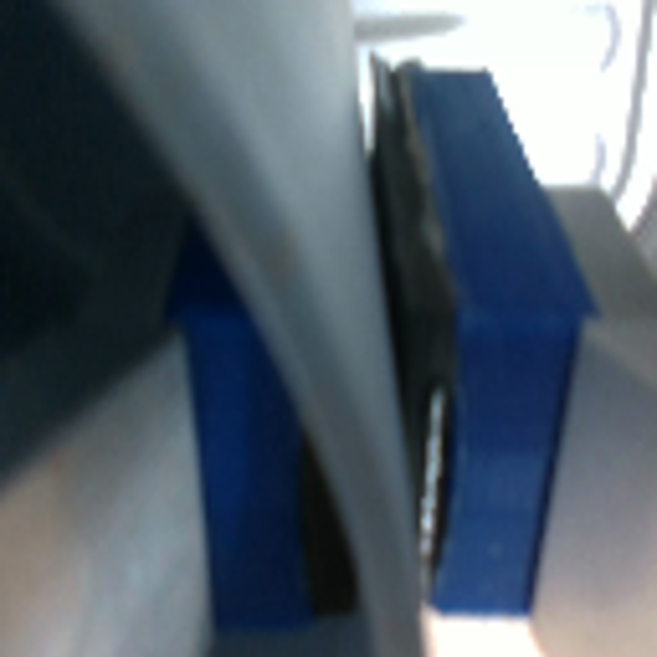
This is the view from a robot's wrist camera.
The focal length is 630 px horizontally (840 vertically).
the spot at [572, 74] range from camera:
24.8 centimetres.
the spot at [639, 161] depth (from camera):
26.2 centimetres.
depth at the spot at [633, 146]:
25.9 centimetres.
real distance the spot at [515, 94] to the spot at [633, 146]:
5.4 centimetres.
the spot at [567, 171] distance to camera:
26.0 centimetres.
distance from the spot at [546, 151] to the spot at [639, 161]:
4.0 centimetres.
